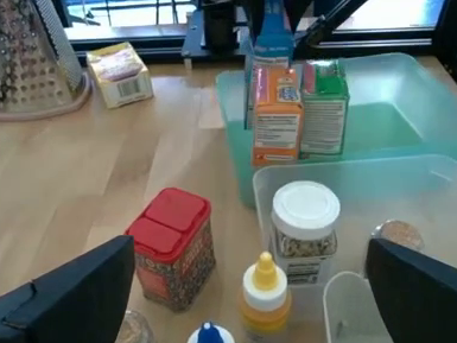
Give the distance from the end effector fingertips to the blue carton located at <270, 29>. Answer: 31.4 cm.
Sideways move to line up with the orange carton located at <278, 119>, please. Answer: Right by 4.5 cm.
Tell me whether the jaws would still fall short of the orange carton located at <278, 119> once pushed 10 cm along their axis. (yes/no) Answer: Yes.
